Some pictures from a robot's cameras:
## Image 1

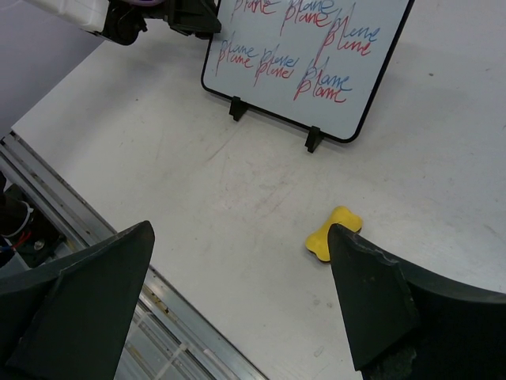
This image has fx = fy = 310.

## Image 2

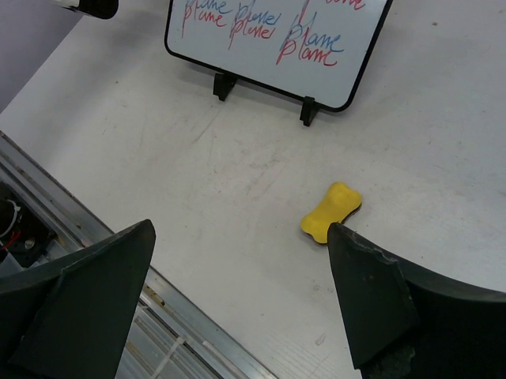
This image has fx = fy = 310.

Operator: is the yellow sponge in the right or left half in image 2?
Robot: right
